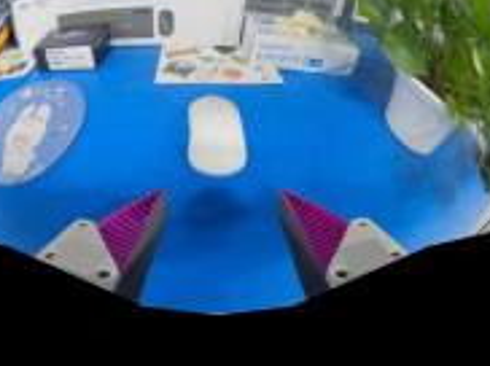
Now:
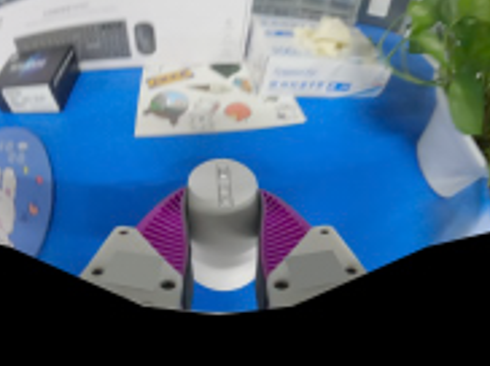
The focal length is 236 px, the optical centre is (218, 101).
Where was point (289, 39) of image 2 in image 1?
[272, 25]
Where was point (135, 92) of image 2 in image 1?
[155, 61]
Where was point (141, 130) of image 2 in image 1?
[159, 80]
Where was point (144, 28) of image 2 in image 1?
[165, 14]
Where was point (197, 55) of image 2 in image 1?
[204, 38]
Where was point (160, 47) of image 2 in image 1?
[176, 30]
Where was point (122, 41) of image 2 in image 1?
[148, 24]
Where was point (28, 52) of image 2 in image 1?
[68, 27]
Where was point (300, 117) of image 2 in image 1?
[279, 79]
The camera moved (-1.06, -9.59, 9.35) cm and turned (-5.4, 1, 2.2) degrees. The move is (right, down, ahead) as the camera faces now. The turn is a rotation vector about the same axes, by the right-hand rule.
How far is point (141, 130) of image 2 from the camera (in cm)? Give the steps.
In image 1: (159, 80)
Lens distortion: small
Corrected for the turn = (159, 80) rotated by (5.4, -1, -2.2) degrees = (153, 60)
Shift in y = 60 - 130 = -70 px
Pixels from centre = 60 - 101 = -41 px
Depth = (focal length × move down - pixels from centre × move ahead) / shift = (236 × (-9.59) - (-41) × 9.35) / (-70) = (-2263.24 - (-383.35)) / (-70) = -1879.89 / (-70) = 26.9 cm
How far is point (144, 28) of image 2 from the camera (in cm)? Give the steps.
In image 1: (165, 14)
Lens distortion: too large to triangulate
Depth ≈ 30.1 cm
